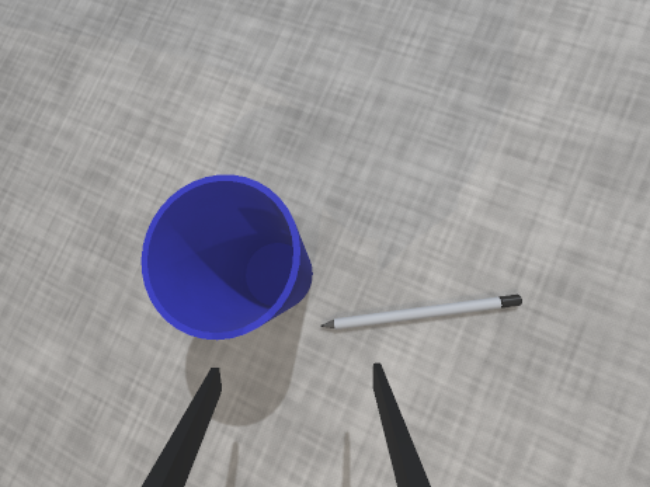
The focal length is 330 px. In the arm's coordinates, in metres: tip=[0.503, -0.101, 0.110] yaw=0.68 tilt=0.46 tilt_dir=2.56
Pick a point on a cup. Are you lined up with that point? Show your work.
Cup: at (223, 258)
Spot straight below the gripper: (323, 350)
Error right in the image ≈ -0.057 m
Error up in the image ≈ 0.062 m
Image right, in the arm's axes = (cos(yaw), sin(yaw)) = (cos(0.68), sin(0.68)) = (0.778, 0.629)
Image up, in the arm's axes = (-sin(yaw), cos(yaw)) = (-0.629, 0.778)
Move = error right × image right + error up × image up = -0.057 × (0.778, 0.629) + 0.062 × (-0.629, 0.778) = (-0.083, 0.012) m
Goal = tip + move = (0.503, -0.101) + (-0.083, 0.012) = (0.420, -0.089) m
Distance to move = √((-0.083)² + 0.012²) = 0.084 m
Lined up (within 0.02 m)? 0.084 ≥ 0.02, so no
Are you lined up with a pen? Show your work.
Pen: at (426, 312)
Spot straight below the gripper: (323, 350)
Error right in the image ≈ 0.069 m
Error up in the image ≈ 0.024 m
Image right, in the arm's axes = (cos(yaw), sin(yaw)) = (cos(0.68), sin(0.68)) = (0.778, 0.629)
Image up, in the arm's axes = (-sin(yaw), cos(yaw)) = (-0.629, 0.778)
Move = error right × image right + error up × image up = 0.069 × (0.778, 0.629) + 0.024 × (-0.629, 0.778) = (0.039, 0.062) m
Goal = tip + move = (0.503, -0.101) + (0.039, 0.062) = (0.542, -0.039) m
Distance to move = √(0.039² + 0.062²) = 0.073 m
Lined up (within 0.02 m)? 0.073 ≥ 0.02, so no
